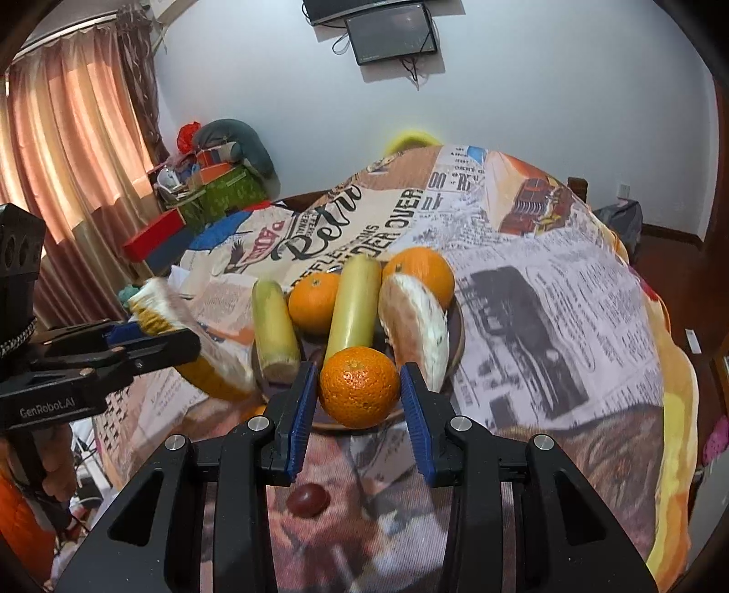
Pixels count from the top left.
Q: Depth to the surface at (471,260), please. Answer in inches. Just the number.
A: 11.8
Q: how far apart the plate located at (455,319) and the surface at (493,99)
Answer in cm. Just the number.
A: 137.7
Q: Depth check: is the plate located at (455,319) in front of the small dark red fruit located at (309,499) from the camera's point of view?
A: No
